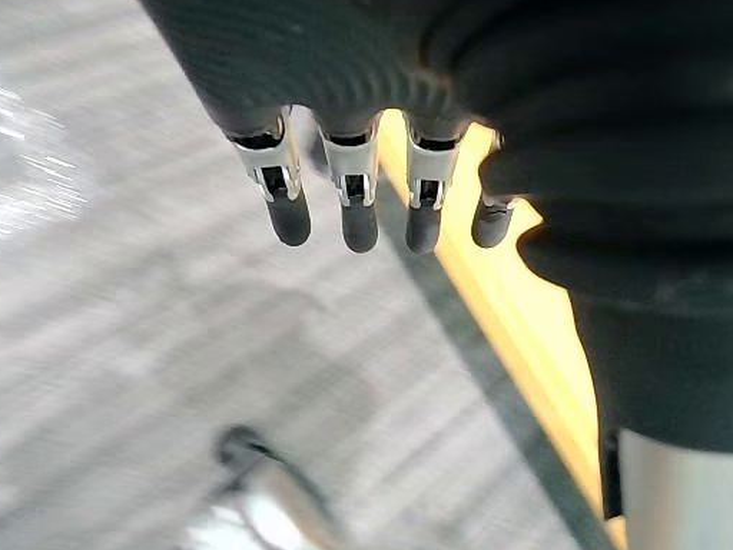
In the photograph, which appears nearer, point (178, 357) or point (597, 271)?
point (597, 271)

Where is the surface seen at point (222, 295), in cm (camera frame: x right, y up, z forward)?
(-18.0, -2.8, 56.2)

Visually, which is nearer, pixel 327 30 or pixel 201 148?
pixel 327 30

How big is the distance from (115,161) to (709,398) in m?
0.656

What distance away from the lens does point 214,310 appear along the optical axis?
1.819ft

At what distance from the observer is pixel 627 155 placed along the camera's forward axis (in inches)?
2.01

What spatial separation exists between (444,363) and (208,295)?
32.8cm

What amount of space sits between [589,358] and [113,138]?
653 millimetres

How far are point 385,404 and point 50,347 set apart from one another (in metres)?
0.391

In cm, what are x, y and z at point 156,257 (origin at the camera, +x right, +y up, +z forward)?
(-25.6, 1.9, 55.8)

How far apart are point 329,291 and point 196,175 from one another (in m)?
0.227

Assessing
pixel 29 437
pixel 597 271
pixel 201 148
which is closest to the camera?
pixel 597 271

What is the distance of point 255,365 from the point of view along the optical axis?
0.545m

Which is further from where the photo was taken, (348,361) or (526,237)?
(348,361)

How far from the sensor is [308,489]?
517 mm

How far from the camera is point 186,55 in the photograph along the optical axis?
0.295 ft

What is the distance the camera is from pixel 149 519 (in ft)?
1.550

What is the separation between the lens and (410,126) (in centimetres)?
13.3

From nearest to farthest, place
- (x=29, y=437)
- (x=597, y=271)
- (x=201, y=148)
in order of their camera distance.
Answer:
(x=597, y=271) < (x=29, y=437) < (x=201, y=148)

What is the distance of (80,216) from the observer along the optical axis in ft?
1.815

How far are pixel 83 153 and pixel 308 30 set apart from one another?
60.9 cm

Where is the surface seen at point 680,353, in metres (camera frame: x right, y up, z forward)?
(0.044, -0.011, 0.056)

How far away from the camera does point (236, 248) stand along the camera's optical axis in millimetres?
583
